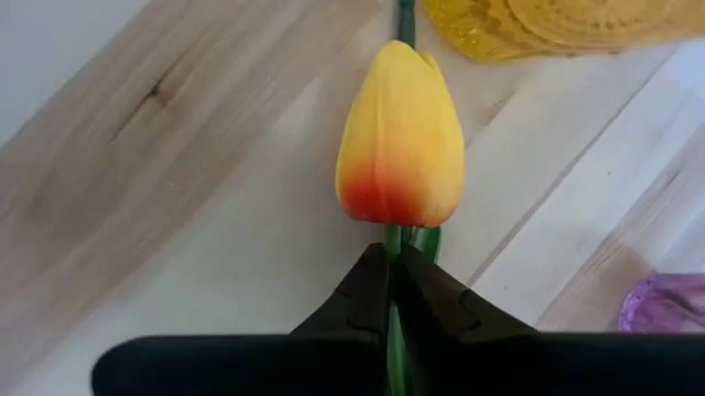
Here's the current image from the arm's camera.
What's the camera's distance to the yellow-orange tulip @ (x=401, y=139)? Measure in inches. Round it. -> 3 in
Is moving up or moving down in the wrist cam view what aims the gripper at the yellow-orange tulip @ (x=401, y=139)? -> up
